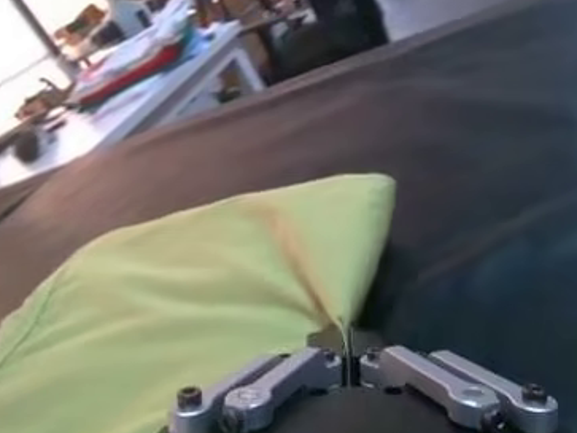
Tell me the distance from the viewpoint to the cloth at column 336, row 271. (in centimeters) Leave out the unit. 25.4
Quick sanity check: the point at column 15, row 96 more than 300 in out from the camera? no
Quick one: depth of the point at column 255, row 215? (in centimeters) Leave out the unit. 29.9
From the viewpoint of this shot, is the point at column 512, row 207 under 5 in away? no
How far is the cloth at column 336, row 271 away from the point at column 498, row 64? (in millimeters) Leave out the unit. 225
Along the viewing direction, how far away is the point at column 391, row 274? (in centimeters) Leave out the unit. 25.6
